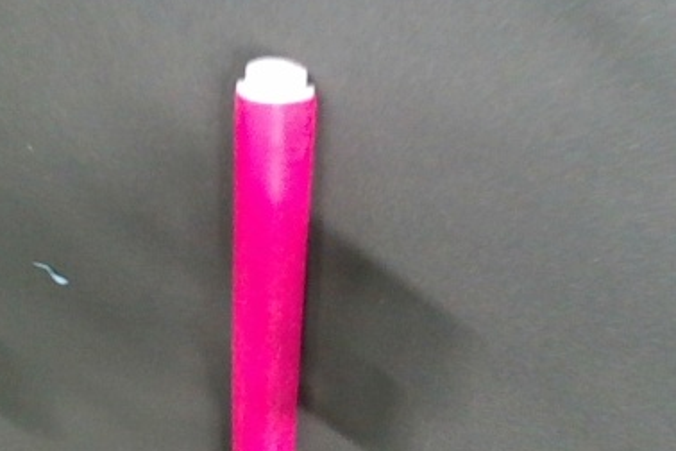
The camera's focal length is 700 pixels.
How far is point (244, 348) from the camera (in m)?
0.16
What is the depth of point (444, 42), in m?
0.14
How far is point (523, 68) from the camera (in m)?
0.14
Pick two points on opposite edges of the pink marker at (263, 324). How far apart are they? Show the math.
Real span ≈ 1.5 cm
Edge pixels: (234, 323), (301, 326)
Span in pixels = sqrt((301 - 234)^2 + (326 - 323)^2) = 67 px
